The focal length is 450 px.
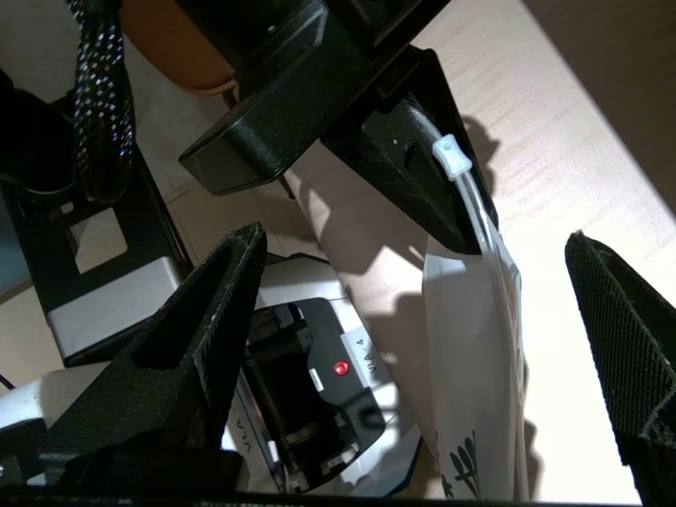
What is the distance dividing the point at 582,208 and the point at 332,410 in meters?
0.64

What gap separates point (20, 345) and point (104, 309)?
108.2 cm

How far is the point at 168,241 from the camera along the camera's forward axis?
49.9cm

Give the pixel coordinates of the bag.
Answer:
(476,351)

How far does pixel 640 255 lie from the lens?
27.2 cm

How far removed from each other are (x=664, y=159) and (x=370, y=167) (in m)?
0.24

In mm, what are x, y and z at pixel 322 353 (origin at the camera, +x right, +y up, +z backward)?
(-26, -181, -829)

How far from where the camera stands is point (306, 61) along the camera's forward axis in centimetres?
11.0

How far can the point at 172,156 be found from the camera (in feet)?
4.24

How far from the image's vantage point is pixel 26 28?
143.4 centimetres

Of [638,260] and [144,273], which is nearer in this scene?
[638,260]

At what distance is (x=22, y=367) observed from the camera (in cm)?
132.8

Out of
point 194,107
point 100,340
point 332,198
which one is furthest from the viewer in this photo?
point 194,107

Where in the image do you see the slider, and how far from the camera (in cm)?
[451,156], 14.7 cm

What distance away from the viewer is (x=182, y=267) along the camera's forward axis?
1.622 ft

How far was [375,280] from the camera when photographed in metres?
0.31

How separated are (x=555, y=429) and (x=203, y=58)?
0.69 metres

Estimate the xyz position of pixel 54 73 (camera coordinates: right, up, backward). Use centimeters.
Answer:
(-81.6, 52.1, -138.9)

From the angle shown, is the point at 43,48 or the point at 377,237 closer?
the point at 377,237
